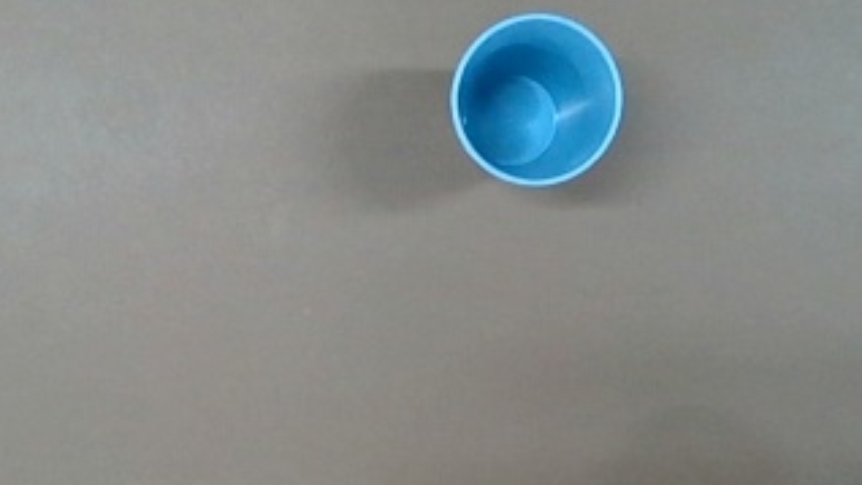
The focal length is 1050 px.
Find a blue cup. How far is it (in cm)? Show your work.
Position in the image: (535, 96)
Edge pixels: (538, 14), (538, 185)
Size in pixels = 185 - 14 = 171 px
Real size ≈ 8.9 cm
Distance from the camera = focal length * real size / size in pixels = 1050 * 8.9 / 171 = 54.6 cm
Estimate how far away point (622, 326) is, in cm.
62.7
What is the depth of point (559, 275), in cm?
62.5
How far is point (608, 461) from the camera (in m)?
0.636
